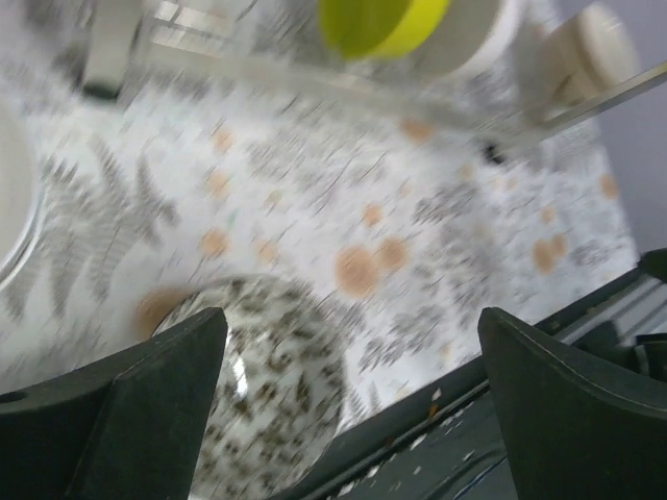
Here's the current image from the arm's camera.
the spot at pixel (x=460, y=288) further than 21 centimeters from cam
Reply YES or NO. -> YES
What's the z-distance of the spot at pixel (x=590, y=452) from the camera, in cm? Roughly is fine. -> 7
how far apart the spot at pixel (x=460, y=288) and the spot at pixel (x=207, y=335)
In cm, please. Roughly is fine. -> 33
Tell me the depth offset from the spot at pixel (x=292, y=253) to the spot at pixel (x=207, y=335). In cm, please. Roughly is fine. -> -21
